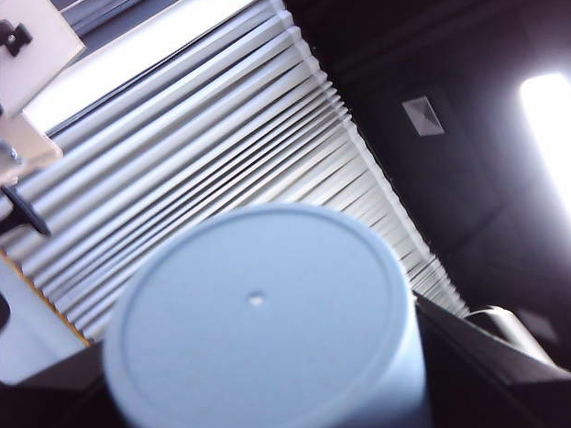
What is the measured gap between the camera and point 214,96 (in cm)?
290.4

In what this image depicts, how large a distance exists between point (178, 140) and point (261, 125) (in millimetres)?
609

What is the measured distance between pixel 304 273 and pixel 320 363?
0.020 m

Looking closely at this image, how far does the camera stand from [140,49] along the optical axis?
263.4 centimetres

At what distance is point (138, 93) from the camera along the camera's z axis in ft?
8.859

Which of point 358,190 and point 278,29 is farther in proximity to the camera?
point 358,190

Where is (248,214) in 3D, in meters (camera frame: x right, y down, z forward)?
(-0.009, 0.000, 0.105)

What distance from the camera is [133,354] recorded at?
0.278 ft

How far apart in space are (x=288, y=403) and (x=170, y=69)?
2935 millimetres

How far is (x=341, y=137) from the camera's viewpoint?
3337 millimetres

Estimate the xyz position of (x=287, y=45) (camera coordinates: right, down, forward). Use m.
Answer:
(0.014, -1.232, 3.055)

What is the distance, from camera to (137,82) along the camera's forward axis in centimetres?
269.3

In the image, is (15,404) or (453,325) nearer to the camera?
(15,404)

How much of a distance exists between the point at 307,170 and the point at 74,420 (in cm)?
322.8

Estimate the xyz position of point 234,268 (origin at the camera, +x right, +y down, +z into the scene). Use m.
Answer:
(-0.012, 0.012, 0.094)

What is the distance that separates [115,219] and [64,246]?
1.190ft

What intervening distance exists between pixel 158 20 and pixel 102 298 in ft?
6.133

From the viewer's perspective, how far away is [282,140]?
10.324 ft

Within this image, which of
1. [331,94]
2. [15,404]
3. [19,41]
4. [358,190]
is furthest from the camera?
[358,190]

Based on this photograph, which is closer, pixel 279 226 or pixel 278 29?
pixel 279 226

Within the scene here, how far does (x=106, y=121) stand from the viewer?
2692 millimetres

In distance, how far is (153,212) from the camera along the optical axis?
2903 millimetres

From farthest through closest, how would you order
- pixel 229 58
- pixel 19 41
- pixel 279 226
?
1. pixel 229 58
2. pixel 19 41
3. pixel 279 226
